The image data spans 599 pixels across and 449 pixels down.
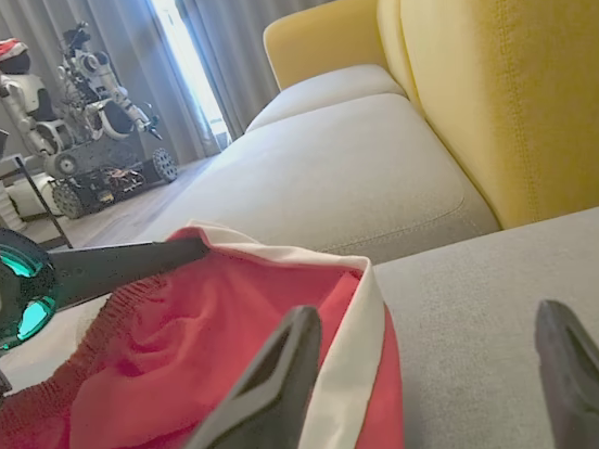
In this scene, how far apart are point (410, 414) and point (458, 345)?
57 millimetres

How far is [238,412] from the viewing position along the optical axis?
0.274ft

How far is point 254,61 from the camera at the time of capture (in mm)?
3768

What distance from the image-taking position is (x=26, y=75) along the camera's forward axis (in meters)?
3.692

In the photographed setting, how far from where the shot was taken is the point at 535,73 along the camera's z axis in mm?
514

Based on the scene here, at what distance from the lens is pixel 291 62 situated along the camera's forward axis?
2983 mm

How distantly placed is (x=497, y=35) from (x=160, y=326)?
43.2 cm

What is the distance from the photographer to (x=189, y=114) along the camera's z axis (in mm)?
3912

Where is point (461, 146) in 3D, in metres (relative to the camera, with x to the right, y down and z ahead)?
(0.251, -0.123, 0.817)

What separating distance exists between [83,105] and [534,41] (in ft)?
11.229

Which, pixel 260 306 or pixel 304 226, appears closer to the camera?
pixel 260 306

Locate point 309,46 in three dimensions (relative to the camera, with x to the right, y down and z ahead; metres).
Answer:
(0.067, -0.917, 2.915)

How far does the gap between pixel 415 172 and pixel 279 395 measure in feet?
2.327

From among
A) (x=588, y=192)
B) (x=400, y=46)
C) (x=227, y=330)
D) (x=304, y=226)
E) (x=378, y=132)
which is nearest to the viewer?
(x=227, y=330)

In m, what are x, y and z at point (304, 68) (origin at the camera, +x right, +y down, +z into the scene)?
(0.039, -0.813, 2.961)

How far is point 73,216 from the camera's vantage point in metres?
3.446

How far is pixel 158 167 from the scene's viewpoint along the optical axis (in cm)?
350.4

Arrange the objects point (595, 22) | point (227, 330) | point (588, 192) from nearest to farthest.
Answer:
point (227, 330) < point (595, 22) < point (588, 192)

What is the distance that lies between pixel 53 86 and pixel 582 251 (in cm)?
394.8

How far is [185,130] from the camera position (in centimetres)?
394.9

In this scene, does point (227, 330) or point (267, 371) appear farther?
point (227, 330)

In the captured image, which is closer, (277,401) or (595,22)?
(277,401)

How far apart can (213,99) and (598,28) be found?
3556 millimetres
